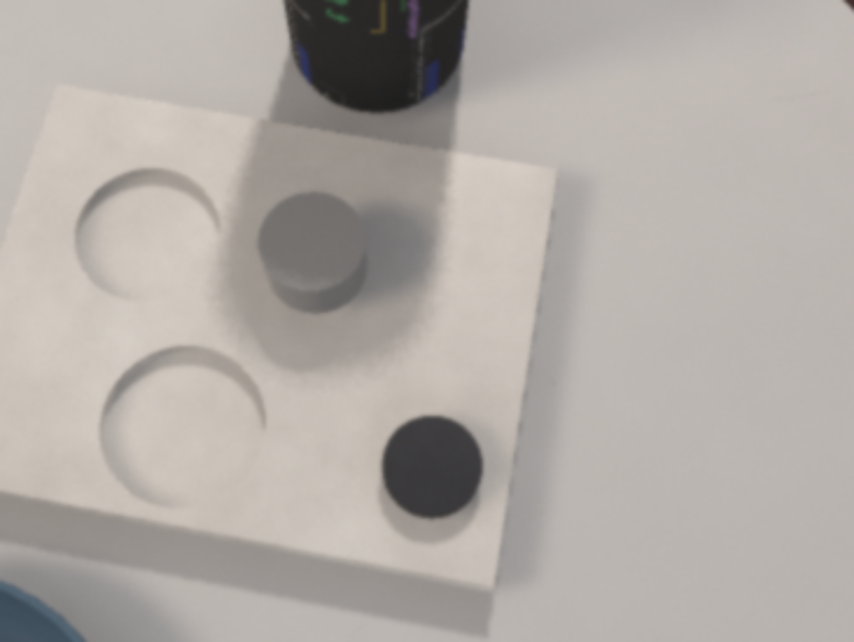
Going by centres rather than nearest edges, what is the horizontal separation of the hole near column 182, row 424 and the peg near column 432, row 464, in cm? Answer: 8
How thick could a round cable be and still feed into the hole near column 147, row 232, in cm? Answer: 5
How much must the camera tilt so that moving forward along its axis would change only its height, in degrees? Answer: 20
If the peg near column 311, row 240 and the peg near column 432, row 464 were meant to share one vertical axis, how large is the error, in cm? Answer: 8
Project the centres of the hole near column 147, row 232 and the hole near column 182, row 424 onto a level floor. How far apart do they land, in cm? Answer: 7
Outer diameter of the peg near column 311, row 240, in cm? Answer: 3
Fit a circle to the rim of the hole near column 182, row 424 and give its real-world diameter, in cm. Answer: 5
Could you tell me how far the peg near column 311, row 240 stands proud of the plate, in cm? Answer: 2
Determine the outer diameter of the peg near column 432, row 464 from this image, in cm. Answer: 3
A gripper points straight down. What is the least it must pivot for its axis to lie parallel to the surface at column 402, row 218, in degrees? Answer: 90
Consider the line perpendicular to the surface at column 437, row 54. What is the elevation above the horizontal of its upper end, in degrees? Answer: 0
